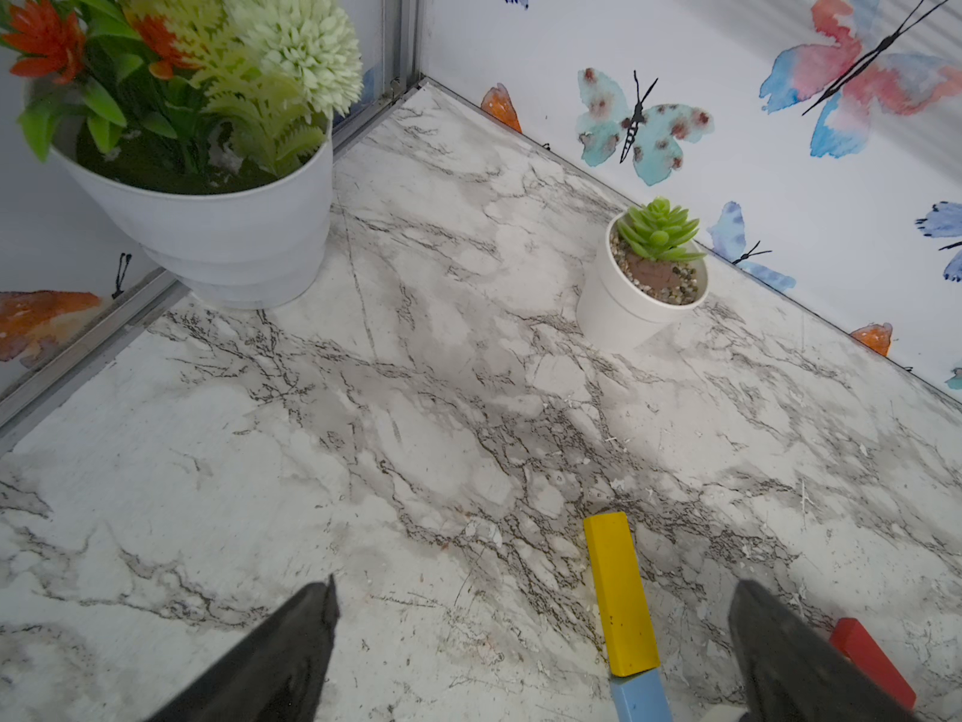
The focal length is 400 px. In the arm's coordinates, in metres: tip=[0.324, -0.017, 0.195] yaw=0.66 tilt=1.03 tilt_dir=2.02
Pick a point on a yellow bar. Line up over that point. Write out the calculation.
Yellow bar: at (619, 600)
Where the gripper would land: (427, 608)
Error right in the picture: about 0.123 m
Error up in the picture: about 0.004 m
Picture right, in the arm's axes = (cos(yaw), sin(yaw)) = (cos(0.66), sin(0.66)) = (0.790, 0.613)
Picture up, in the arm's axes = (-sin(yaw), cos(yaw)) = (-0.613, 0.790)
Move = error right * picture right + error up * picture up = 0.123 * (0.790, 0.613) + 0.004 * (-0.613, 0.790) = (0.095, 0.079) m
Target = tip + move = (0.324, -0.017) + (0.095, 0.079) = (0.419, 0.062) m
Length of the move = sqrt(0.095^2 + 0.079^2) = 0.124 m
Lined up to begin with (within 0.02 m)? 0.124 >= 0.02, so no
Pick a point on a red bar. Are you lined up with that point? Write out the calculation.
Red bar: at (872, 660)
Where the gripper would land: (427, 608)
Error right in the picture: about 0.331 m
Error up in the picture: about -0.033 m
Picture right, in the arm's axes = (cos(yaw), sin(yaw)) = (cos(0.66), sin(0.66)) = (0.790, 0.613)
Picture up, in the arm's axes = (-sin(yaw), cos(yaw)) = (-0.613, 0.790)
Move = error right * picture right + error up * picture up = 0.331 * (0.790, 0.613) + (-0.033) * (-0.613, 0.790) = (0.282, 0.177) m
Target = tip + move = (0.324, -0.017) + (0.282, 0.177) = (0.606, 0.160) m
Length of the move = sqrt(0.282^2 + 0.177^2) = 0.333 m
Lined up (within 0.02 m)? 0.333 >= 0.02, so no
